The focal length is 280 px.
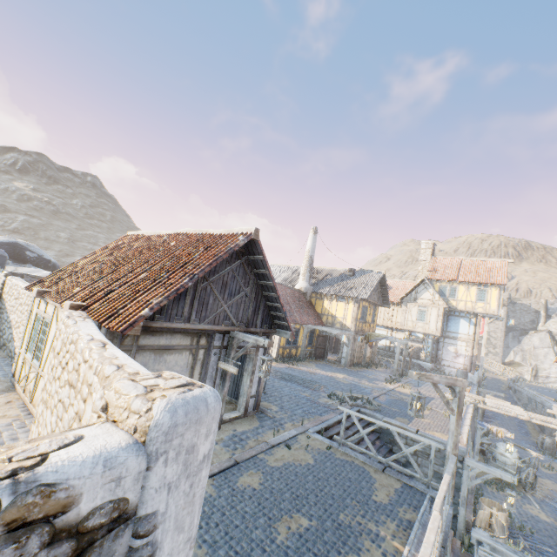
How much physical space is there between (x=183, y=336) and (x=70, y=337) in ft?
9.15

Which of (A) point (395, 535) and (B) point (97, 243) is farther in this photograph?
(B) point (97, 243)

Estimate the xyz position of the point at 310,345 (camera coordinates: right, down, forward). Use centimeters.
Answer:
(276, 579, 2423)

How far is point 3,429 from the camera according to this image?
21.4 ft

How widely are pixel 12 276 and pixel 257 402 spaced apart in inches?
531

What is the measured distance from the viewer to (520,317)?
5584 cm

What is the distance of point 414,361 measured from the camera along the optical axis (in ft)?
97.9

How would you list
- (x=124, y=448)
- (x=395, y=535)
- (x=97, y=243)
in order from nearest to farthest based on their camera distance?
(x=124, y=448) < (x=395, y=535) < (x=97, y=243)

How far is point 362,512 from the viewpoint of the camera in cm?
597

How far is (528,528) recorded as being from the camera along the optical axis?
1166 centimetres

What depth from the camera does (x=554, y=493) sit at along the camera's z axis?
50.1 ft

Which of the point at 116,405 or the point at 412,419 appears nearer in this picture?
the point at 116,405

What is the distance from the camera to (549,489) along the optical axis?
51.1ft

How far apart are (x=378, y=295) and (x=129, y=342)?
80.2 ft

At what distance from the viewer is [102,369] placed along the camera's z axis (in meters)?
3.22

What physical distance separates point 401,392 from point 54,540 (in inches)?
781

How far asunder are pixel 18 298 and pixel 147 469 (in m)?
14.4

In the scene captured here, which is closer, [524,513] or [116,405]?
[116,405]

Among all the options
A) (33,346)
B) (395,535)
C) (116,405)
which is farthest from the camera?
(33,346)

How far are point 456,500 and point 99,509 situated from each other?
13.6m

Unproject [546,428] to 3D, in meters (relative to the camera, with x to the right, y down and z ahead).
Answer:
(22.84, 12.77, 23.69)

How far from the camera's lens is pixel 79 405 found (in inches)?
145

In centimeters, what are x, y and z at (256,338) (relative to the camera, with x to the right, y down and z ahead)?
(-64, 171, 801)
